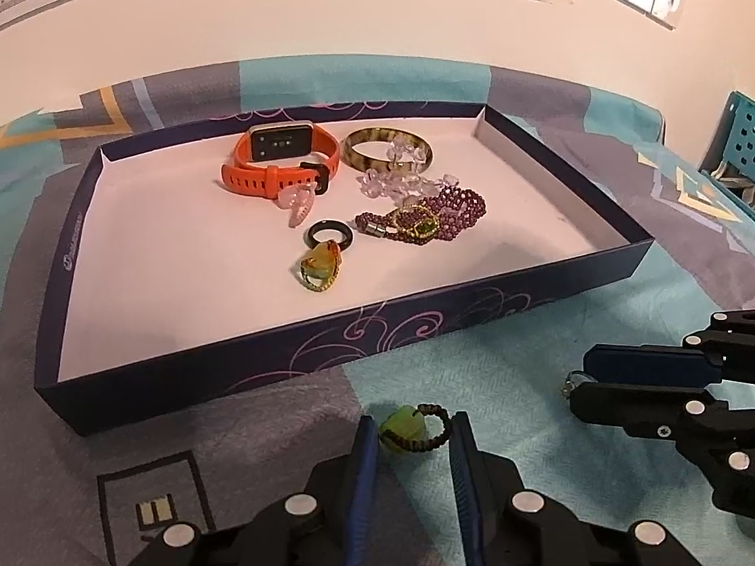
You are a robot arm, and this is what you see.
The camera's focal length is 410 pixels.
Which side of the photo, top or bottom, should a crop start from so that the yellow amber pendant located at column 321, row 265 disappears before the orange smartwatch located at column 262, row 143? bottom
Which way should I slide the picture under the crop box to centre the orange smartwatch located at column 262, row 143, right or left? right
Which side of the frame, right or left, is free of the orange smartwatch located at column 262, row 143? right
